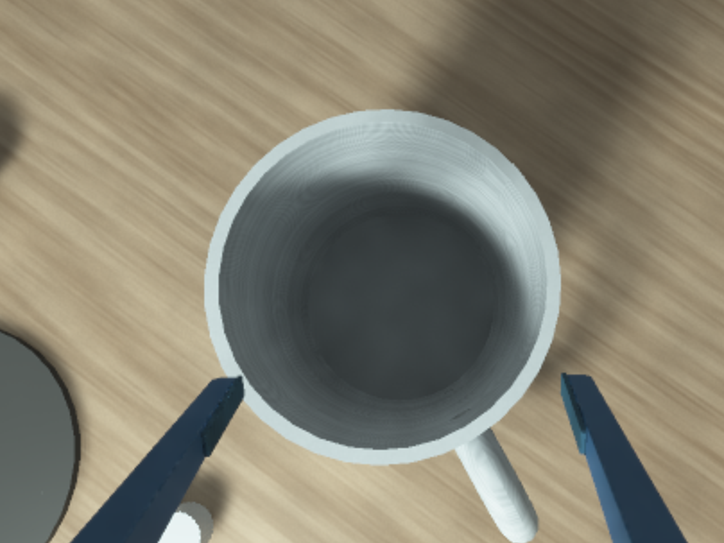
Query: the depth at the mug near (387, 296)? A rough figure will do.
Result: 232 millimeters
Query: What depth does the camera see the cap near (185, 536) at? A rough figure will do.
Result: 222 millimeters
Query: Depth estimate for point (706, 459), please. A rough figure will do.
Result: 217 millimeters
Query: Distance of point (303, 309) from the lens? A rough figure will do.
Result: 226 millimeters
Query: What's the 3D distance the mug near (387, 296) to the cap near (185, 536)? A rough figure will do.
Result: 106 millimeters
Query: how far away is point (486, 58) from the camera in this shot
A rough figure will do.
Result: 243 millimeters
Query: please estimate depth for point (40, 189)
A rough figure will do.
Result: 255 millimeters
Query: Where along the depth axis is point (85, 359), counting from the camera? A rough figure will do.
Result: 246 millimeters
